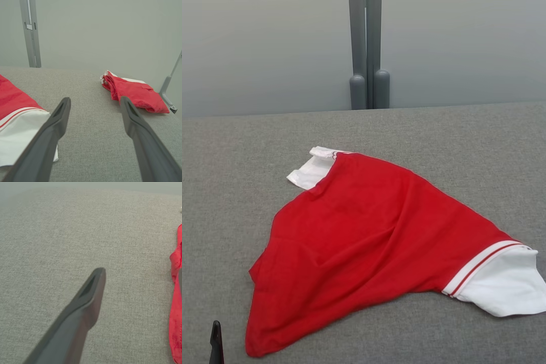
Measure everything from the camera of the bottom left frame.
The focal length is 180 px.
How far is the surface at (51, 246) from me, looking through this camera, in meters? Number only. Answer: 0.282
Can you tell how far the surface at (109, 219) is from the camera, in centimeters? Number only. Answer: 32.5
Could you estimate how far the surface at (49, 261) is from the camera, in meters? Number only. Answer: 0.260
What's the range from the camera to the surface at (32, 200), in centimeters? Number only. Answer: 42.7
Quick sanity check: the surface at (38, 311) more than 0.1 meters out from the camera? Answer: yes
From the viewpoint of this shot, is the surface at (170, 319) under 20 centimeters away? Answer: yes
